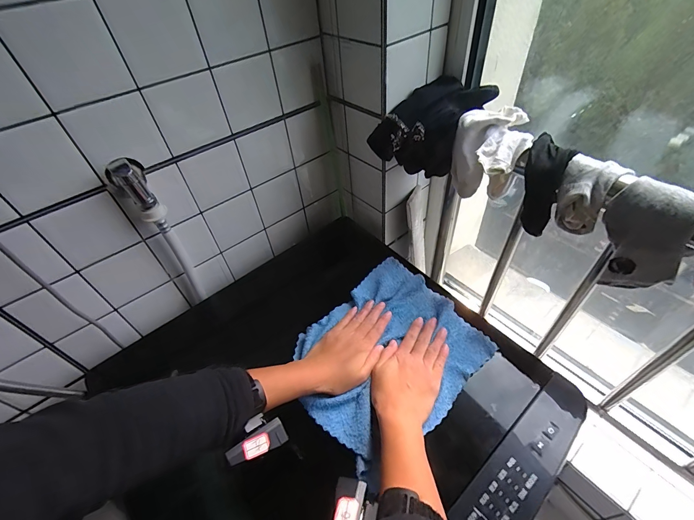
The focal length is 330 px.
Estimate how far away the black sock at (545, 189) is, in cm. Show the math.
Opposite edges: (567, 148), (529, 234)
Real size ≈ 13.3 cm
Size in the image = √((567 - 529)² + (234 - 148)²) = 94 px
Depth = focal length × real size / size in the image = 330 × 13.3 / 94 = 46.7 cm
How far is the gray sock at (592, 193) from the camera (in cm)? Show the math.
Opposite edges: (612, 161), (561, 228)
Real size ≈ 11.1 cm
Size in the image = √((612 - 561)² + (228 - 161)²) = 84 px
Depth = focal length × real size / size in the image = 330 × 11.1 / 84 = 43.6 cm
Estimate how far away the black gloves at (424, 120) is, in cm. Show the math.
Opposite edges: (367, 143), (499, 89)
Real size ≈ 23.9 cm
Size in the image = √((499 - 367)² + (143 - 89)²) = 143 px
Depth = focal length × real size / size in the image = 330 × 23.9 / 143 = 55.2 cm
